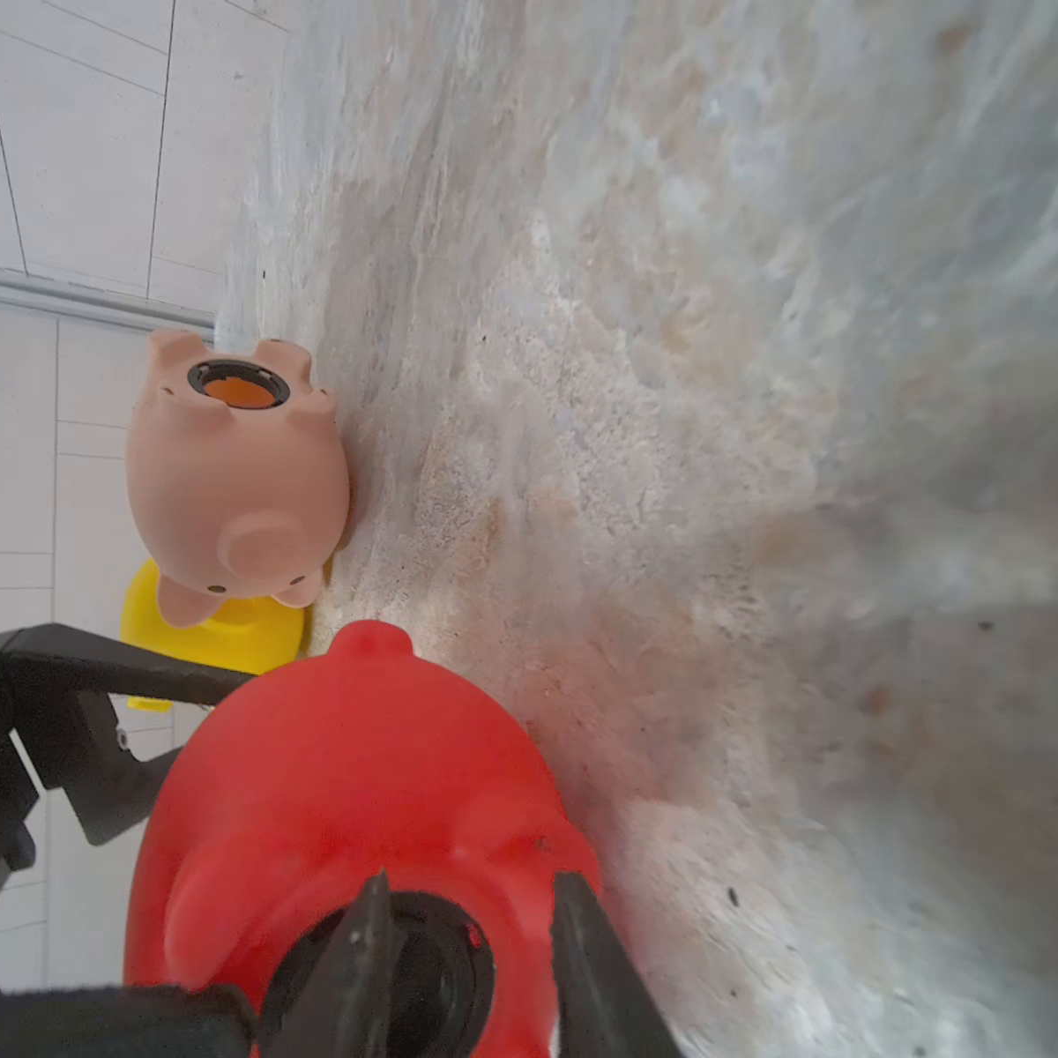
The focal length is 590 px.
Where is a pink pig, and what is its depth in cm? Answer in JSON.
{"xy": [236, 457], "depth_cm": 25.2}
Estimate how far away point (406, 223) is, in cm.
25.3
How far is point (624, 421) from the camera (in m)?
0.146
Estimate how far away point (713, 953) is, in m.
0.123
